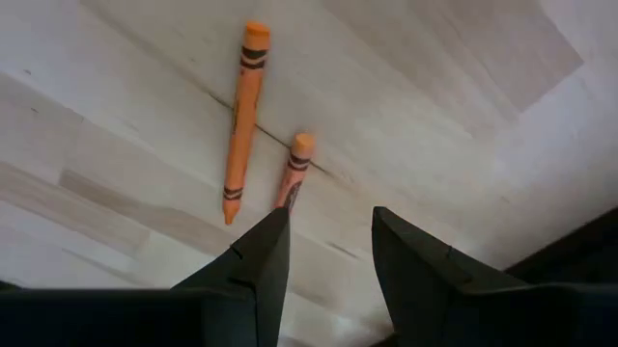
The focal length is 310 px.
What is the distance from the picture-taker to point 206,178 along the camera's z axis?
0.14 m

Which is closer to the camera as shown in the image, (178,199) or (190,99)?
(190,99)

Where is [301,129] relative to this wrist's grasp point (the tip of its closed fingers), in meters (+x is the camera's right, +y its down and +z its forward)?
(-0.013, -0.035, 0.018)

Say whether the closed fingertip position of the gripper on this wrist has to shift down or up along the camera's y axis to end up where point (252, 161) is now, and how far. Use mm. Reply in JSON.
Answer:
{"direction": "up", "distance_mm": 23}

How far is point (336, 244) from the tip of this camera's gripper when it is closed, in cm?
5.9

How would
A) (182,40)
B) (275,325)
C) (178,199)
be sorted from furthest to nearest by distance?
(178,199) → (182,40) → (275,325)

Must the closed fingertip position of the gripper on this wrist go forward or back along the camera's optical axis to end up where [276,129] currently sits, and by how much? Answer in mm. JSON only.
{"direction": "forward", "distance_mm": 18}

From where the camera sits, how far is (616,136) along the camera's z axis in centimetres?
12.6

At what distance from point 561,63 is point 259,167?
0.395 feet

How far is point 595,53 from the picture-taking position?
10.8cm

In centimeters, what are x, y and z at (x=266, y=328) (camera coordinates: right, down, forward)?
(-0.9, 3.4, 6.9)

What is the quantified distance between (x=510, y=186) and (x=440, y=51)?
74 mm

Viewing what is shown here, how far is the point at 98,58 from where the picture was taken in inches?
4.38

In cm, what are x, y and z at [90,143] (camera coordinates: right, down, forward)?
(-9.1, -1.2, 13.1)

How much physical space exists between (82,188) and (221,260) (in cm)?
11.6

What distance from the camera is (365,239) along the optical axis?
0.533ft

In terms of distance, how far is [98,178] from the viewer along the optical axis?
0.465 ft

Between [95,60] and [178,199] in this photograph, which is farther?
[178,199]

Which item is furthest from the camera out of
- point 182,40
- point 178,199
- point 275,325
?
point 178,199

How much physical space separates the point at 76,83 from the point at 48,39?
0.052 feet

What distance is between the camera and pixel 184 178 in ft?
0.46

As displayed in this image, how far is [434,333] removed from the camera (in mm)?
67

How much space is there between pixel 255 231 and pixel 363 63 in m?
0.07

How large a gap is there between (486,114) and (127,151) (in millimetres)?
148

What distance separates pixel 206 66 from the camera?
0.371 ft

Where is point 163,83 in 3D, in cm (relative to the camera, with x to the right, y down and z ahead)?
(-5.3, -3.3, 11.7)

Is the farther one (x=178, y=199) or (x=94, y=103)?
(x=178, y=199)
